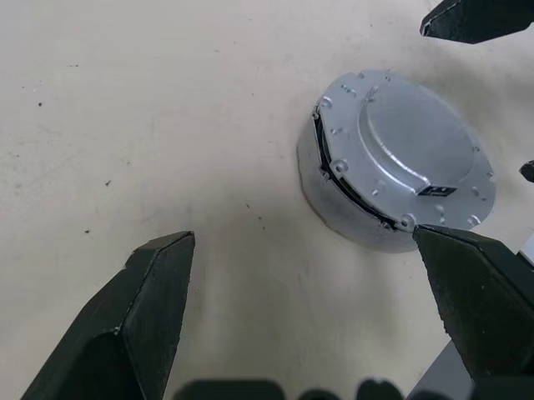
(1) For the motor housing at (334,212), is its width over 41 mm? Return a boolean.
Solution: True
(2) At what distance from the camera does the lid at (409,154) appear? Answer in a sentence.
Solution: From the viewpoint of this photo, the lid at (409,154) is 137 mm away.
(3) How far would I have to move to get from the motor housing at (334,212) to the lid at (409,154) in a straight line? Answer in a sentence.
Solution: The 3D distance between the motor housing at (334,212) and the lid at (409,154) comes to 40 mm.
